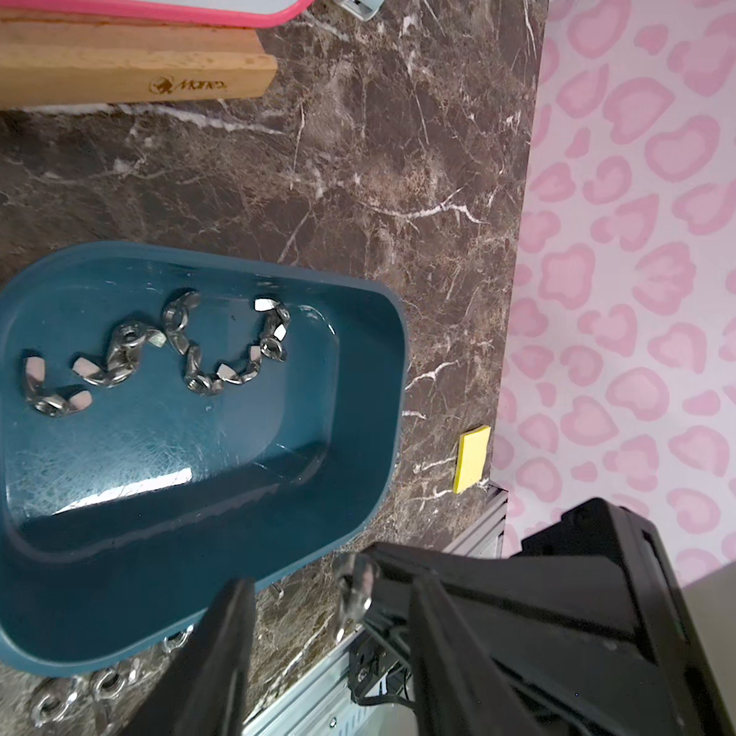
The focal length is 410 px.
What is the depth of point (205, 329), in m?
0.25
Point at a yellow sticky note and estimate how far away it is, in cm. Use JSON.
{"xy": [474, 440], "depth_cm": 56.4}
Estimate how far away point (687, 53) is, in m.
0.50
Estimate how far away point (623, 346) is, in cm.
59.4
